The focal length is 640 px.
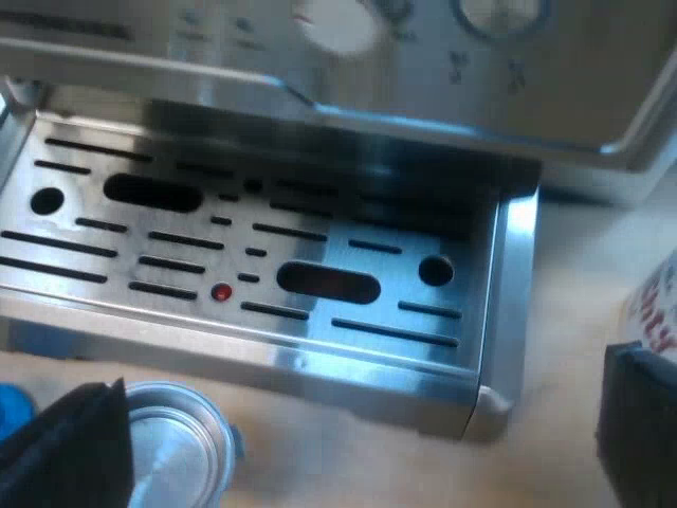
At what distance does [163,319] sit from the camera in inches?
13.06

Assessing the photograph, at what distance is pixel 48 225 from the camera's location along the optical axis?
0.35 m

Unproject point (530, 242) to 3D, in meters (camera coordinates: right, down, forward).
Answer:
(0.099, -0.012, 0.352)

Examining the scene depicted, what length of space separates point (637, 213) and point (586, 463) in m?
0.17

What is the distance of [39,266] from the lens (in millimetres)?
346

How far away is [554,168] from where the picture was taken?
1.322 ft

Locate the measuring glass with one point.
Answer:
[180,450]

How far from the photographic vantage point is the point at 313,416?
365 millimetres

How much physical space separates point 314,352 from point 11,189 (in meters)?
0.20

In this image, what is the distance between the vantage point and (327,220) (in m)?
0.35

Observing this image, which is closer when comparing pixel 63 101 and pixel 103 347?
pixel 103 347

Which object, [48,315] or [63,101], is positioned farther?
[63,101]

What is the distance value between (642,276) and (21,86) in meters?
0.39

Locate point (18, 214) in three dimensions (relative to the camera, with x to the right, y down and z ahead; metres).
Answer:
(-0.180, -0.028, 0.356)

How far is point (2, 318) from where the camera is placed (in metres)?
0.34

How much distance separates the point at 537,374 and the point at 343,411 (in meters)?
0.11

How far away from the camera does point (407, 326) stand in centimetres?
32.7
